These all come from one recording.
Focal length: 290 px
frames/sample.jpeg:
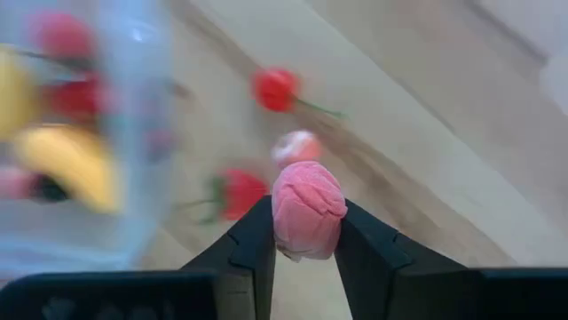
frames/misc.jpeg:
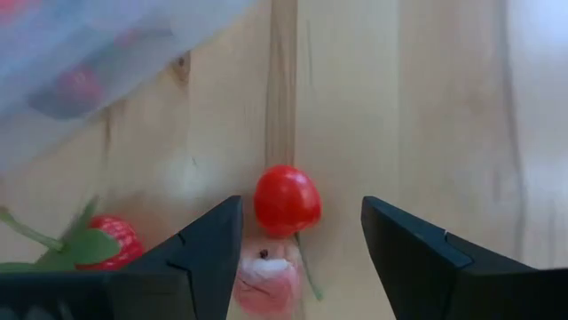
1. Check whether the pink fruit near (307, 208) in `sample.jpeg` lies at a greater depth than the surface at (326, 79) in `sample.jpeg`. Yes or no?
No
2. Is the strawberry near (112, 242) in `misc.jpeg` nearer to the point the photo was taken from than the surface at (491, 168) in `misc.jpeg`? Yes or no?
Yes
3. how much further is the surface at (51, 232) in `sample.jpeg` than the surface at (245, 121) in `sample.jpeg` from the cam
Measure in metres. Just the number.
0.050
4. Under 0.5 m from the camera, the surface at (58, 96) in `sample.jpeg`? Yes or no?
Yes
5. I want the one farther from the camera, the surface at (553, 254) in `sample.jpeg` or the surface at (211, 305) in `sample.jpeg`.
surface at (553, 254) in `sample.jpeg`
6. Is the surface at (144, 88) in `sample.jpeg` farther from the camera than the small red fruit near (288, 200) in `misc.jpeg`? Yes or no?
Yes
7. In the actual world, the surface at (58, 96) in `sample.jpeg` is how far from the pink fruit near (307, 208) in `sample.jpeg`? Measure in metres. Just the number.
0.210
